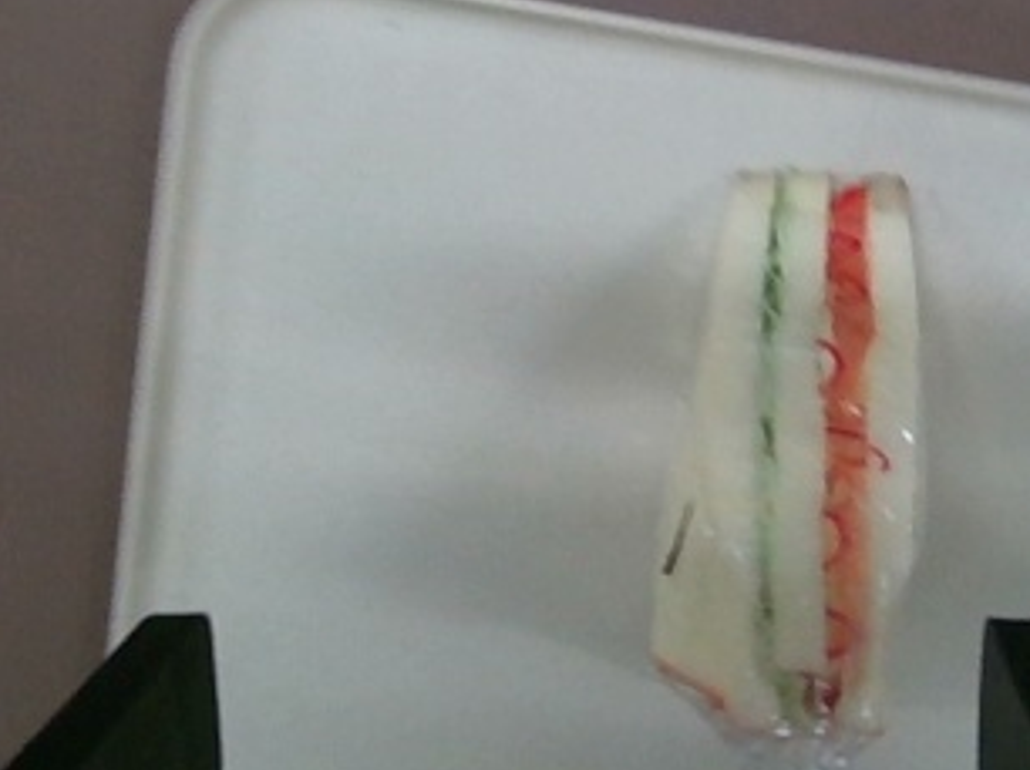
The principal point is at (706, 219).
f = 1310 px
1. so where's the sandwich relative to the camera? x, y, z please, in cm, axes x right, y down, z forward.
(2.4, 5.6, 32.6)
